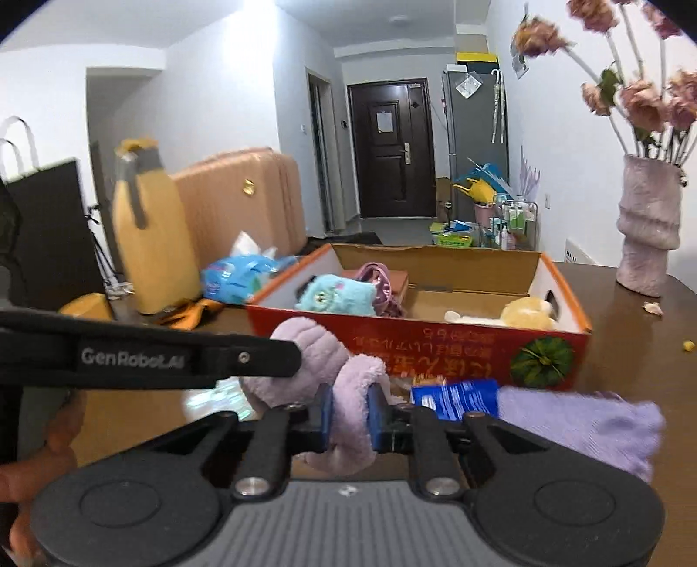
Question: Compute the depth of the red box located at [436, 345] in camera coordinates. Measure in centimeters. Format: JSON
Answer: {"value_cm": 26.3}

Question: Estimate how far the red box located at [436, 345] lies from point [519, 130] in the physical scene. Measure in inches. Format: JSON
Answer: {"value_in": 97.5}

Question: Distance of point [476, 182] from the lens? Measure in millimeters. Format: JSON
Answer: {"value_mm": 2345}

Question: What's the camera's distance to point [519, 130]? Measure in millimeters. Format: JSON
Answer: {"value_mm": 1905}

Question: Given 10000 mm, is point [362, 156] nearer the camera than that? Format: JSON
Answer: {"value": true}

